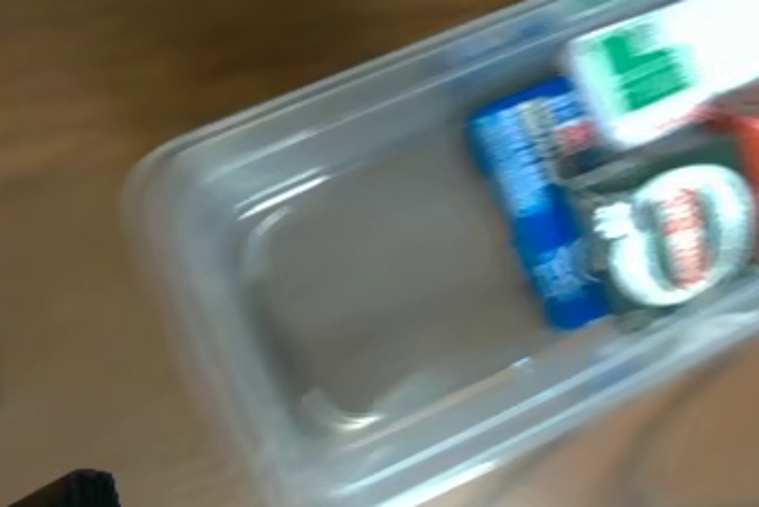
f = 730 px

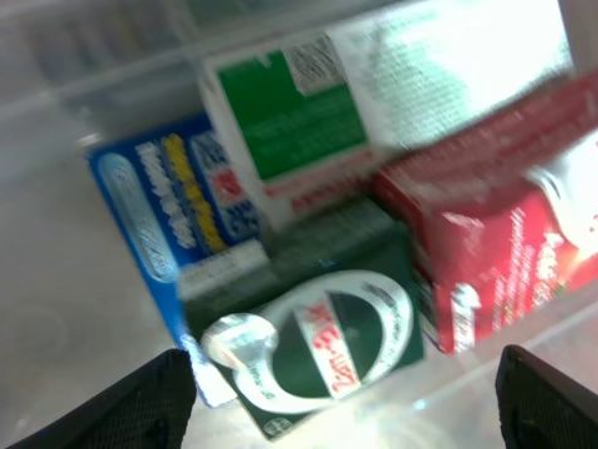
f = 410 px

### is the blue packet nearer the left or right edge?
left

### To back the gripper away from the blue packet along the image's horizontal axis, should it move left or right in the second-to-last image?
left

